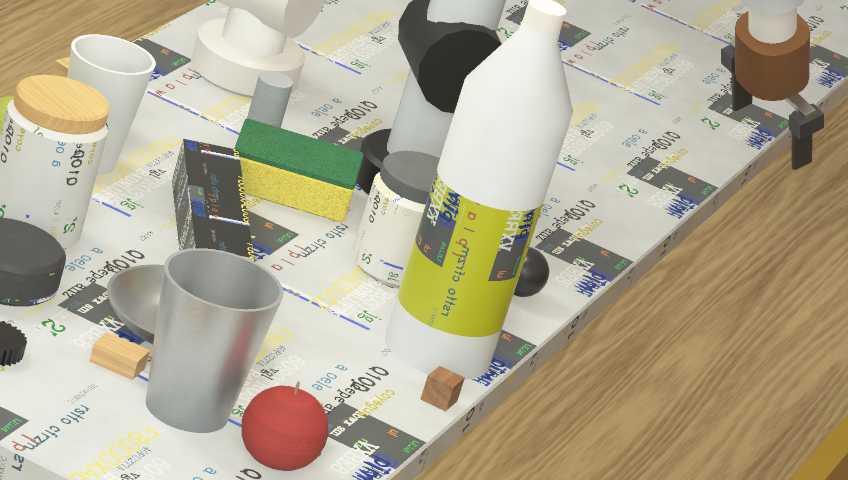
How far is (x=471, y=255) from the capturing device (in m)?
2.70

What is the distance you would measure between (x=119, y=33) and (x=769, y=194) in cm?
100.6

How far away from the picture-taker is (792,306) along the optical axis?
4.90 meters

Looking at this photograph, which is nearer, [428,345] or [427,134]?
[428,345]

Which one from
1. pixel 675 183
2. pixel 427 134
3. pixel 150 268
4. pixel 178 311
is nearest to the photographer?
pixel 178 311

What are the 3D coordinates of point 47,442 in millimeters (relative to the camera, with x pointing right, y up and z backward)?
(-271, -146, -2497)

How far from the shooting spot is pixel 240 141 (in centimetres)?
294.4

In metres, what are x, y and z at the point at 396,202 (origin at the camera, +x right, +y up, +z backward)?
(-0.023, 0.031, -2.834)

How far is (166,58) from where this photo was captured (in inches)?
124.01

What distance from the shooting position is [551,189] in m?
3.13

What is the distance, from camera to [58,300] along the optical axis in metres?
2.69

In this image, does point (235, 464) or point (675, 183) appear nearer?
point (235, 464)

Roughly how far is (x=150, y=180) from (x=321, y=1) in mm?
306

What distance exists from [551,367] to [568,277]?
5.095 feet

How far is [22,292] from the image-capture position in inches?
104.44

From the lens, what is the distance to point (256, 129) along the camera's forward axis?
2.98 m

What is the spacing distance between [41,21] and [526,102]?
97.86 inches
